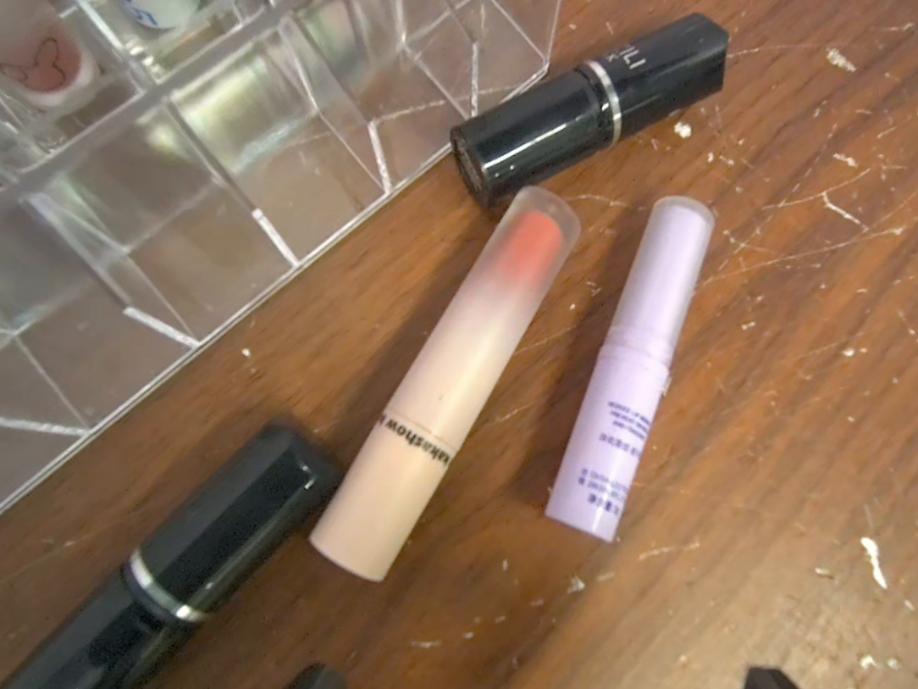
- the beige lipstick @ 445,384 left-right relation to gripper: left
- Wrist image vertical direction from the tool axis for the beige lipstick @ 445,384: up
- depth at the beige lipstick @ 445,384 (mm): 129
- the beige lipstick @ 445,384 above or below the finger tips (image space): above
